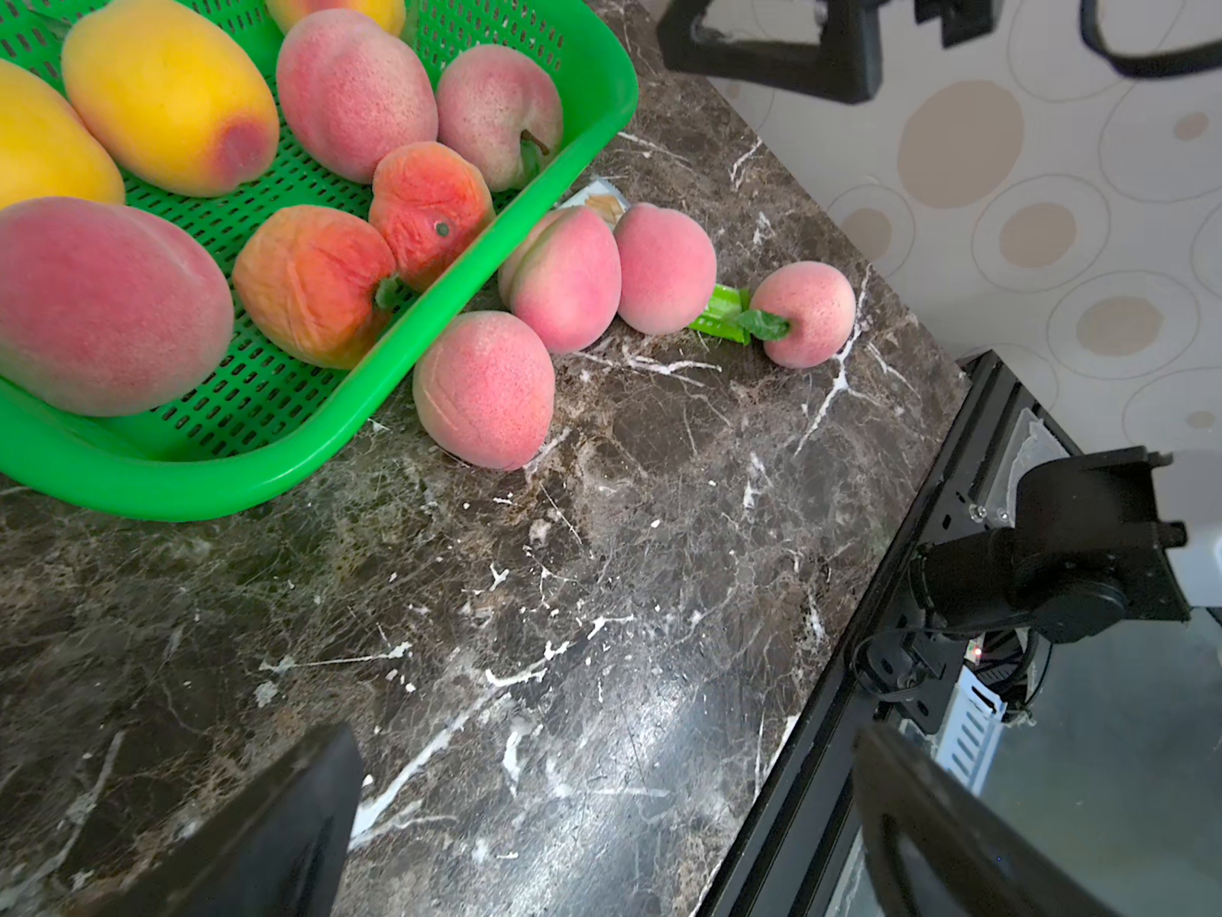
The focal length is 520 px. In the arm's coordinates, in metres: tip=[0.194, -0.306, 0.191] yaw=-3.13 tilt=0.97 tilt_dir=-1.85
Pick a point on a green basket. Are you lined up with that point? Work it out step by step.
Green basket: pixel (116, 460)
Where the gripper would land, going straight down: (456, 726)
Offset right in the picture ≈ -0.123 m
Offset up in the picture ≈ 0.071 m
Picture right, in the arm's axes = (cos(yaw), sin(yaw)) = (cos(-3.13), sin(-3.13)) = (-1.000, -0.012)
Picture up, in the arm's axes = (-sin(yaw), cos(yaw)) = (0.012, -1.000)
Move = offset right × picture right + offset up × picture up = -0.123 × (-1.000, -0.012) + 0.071 × (0.012, -1.000) = (0.124, -0.070) m
Goal = tip + move = (0.194, -0.306) + (0.124, -0.070) = (0.318, -0.376) m
Distance to move = √(0.124² + (-0.070)²) = 0.142 m
Lined up (within 0.02 m)? 0.142 ≥ 0.02, so no
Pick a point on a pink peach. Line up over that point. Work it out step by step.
Pink peach: pixel (666, 250)
Where the gripper would land, going straight down: (456, 726)
Offset right in the picture ≈ 0.089 m
Offset up in the picture ≈ 0.250 m
Picture right, in the arm's axes = (cos(yaw), sin(yaw)) = (cos(-3.13), sin(-3.13)) = (-1.000, -0.012)
Picture up, in the arm's axes = (-sin(yaw), cos(yaw)) = (0.012, -1.000)
Move = offset right × picture right + offset up × picture up = 0.089 × (-1.000, -0.012) + 0.250 × (0.012, -1.000) = (-0.086, -0.251) m
Goal = tip + move = (0.194, -0.306) + (-0.086, -0.251) = (0.108, -0.557) m
Distance to move = √((-0.086)² + (-0.251)²) = 0.265 m
Lined up already (within 0.02 m)? 0.265 ≥ 0.02, so no
